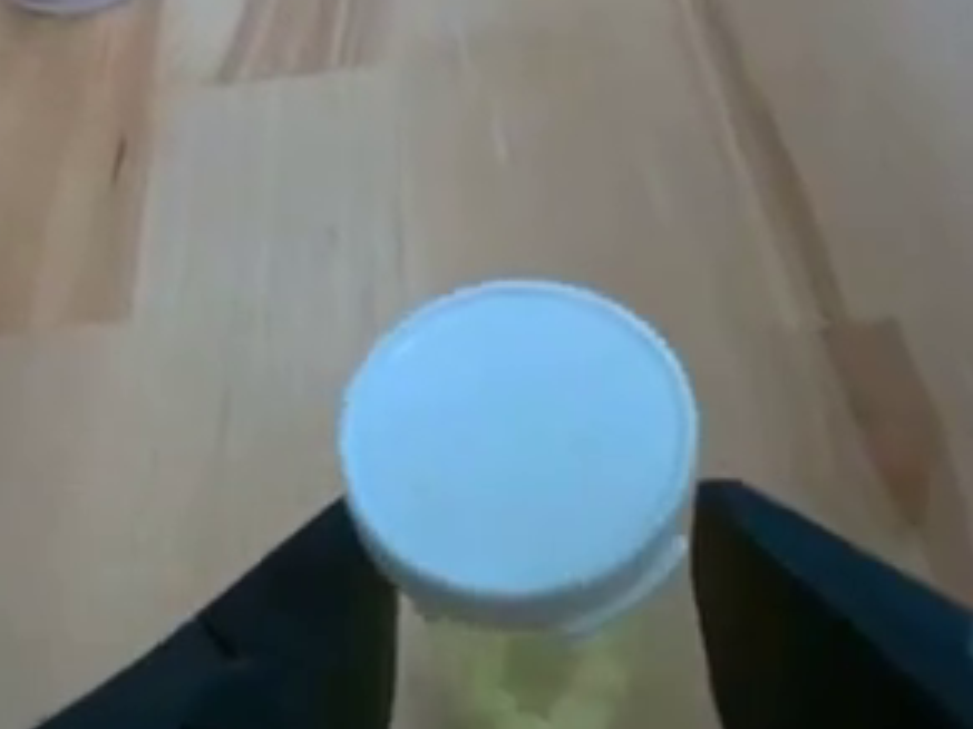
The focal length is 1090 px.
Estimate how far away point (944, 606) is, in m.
0.078
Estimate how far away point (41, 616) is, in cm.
13.8
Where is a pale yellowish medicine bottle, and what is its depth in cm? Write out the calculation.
Position in the image: (516, 409)
Edges: (399, 585), (695, 431)
Size in the image = √((695 − 399)² + (585 − 431)²) = 334 px
True size ≈ 2.5 cm
Depth = focal length × true size ÷ size in the image = 1090 × 2.5 ÷ 334 = 8.2 cm
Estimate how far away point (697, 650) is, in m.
0.129
